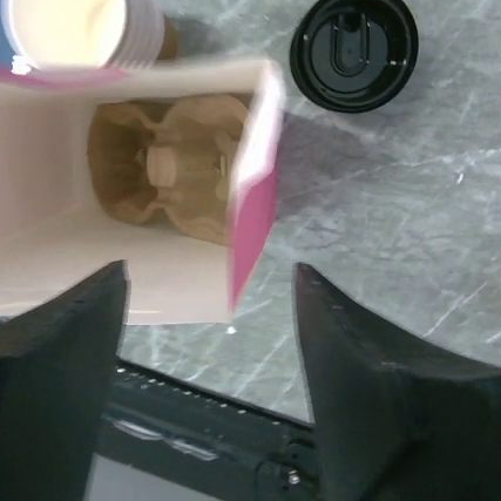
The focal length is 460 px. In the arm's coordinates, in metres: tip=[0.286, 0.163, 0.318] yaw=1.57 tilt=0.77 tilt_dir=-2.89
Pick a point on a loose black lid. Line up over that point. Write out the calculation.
Loose black lid: at (354, 46)
Where the gripper would land: (297, 192)
Error right in the image ≈ 0.048 m
Error up in the image ≈ 0.118 m
Image right, in the arm's axes = (cos(yaw), sin(yaw)) = (cos(1.57), sin(1.57)) = (0.001, 1.000)
Image up, in the arm's axes = (-sin(yaw), cos(yaw)) = (-1.000, 0.001)
Move = error right × image right + error up × image up = 0.048 × (0.001, 1.000) + 0.118 × (-1.000, 0.001) = (-0.118, 0.048) m
New position = tip + move = (0.286, 0.163) + (-0.118, 0.048) = (0.168, 0.211) m
Distance to move = √((-0.118)² + 0.048²) = 0.127 m
Lined up to begin with (within 0.02 m)? 0.127 ≥ 0.02, so no
